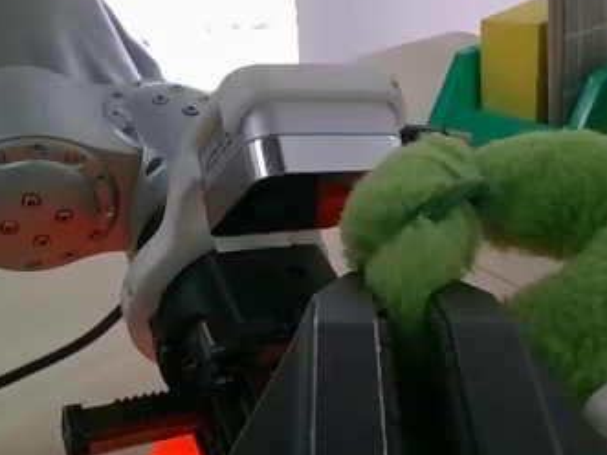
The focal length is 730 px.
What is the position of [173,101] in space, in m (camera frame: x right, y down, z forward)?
(-0.044, -0.043, 0.250)

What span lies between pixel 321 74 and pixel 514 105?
434mm

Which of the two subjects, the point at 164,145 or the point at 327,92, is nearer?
the point at 327,92

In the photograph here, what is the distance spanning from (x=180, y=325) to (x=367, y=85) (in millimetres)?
80

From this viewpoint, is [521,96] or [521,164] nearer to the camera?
[521,164]

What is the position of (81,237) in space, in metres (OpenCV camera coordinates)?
(-0.072, 0.003, 0.238)

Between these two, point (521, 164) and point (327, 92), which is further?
point (327, 92)

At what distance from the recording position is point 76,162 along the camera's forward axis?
0.738ft

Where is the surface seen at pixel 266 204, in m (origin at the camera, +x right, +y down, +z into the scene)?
(-0.009, -0.005, 0.173)

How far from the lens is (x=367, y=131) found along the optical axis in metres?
0.173

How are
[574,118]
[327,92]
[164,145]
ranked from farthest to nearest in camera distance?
1. [574,118]
2. [164,145]
3. [327,92]

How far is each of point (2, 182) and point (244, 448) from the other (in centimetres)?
17.7

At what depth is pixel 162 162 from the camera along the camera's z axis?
0.234m

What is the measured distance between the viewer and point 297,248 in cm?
20.6

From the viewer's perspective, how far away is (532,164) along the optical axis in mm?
97

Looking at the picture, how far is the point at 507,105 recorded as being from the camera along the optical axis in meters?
0.576

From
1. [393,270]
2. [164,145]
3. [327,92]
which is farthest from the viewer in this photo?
[164,145]

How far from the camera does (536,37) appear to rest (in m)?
0.540

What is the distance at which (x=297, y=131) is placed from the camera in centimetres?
16.4

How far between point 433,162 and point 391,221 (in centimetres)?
1.1

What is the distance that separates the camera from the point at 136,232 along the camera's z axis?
0.788ft

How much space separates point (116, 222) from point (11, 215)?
3.2 centimetres

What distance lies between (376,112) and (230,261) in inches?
2.20
